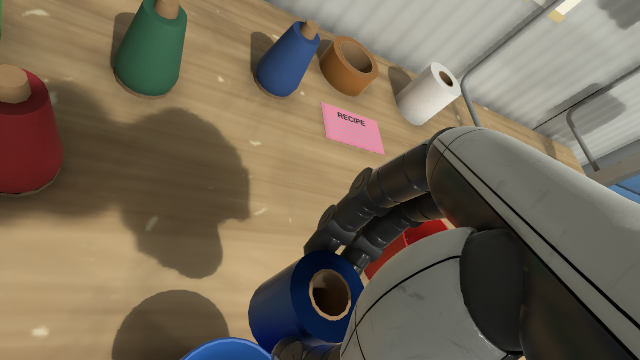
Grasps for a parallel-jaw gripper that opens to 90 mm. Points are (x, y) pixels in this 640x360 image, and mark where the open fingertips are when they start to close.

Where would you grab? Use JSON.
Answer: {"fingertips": [[279, 28], [319, 60]]}

